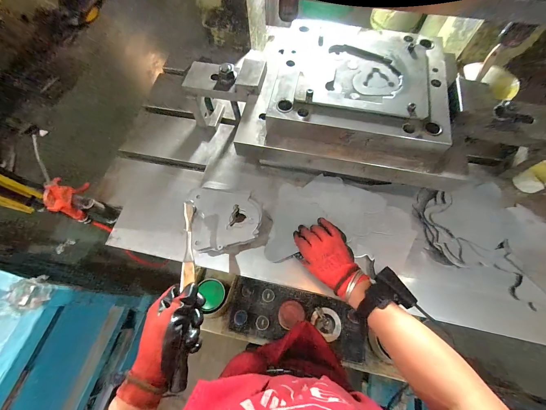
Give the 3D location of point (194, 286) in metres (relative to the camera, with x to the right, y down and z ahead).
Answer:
(-0.115, 0.118, 0.351)

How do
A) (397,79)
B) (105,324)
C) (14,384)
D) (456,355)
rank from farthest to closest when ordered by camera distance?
(105,324) > (14,384) > (397,79) > (456,355)

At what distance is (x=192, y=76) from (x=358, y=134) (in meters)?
0.397

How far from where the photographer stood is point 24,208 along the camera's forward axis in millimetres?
517

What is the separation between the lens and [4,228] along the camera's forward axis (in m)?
1.300

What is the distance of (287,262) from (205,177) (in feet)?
0.946

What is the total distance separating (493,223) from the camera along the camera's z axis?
1.799 ft

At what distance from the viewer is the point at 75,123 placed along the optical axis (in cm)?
200.2

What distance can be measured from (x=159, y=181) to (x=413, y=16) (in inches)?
57.08

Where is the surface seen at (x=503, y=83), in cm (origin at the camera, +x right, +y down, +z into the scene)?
(56.0, -29.3, 58.7)

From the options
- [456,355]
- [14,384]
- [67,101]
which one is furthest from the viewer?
[67,101]

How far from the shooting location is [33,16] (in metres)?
1.826

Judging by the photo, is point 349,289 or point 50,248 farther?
point 50,248

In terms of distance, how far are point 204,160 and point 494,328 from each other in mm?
745

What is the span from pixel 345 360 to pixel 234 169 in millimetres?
505

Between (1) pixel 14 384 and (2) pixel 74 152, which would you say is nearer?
(1) pixel 14 384

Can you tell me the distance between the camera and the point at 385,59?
0.473 m

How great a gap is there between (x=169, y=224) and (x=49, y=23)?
2.505 meters

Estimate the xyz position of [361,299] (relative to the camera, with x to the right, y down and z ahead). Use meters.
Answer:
(0.144, 0.154, 0.394)

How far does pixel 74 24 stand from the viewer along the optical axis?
1.957 m

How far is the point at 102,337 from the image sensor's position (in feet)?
2.537

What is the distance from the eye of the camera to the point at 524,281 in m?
0.497
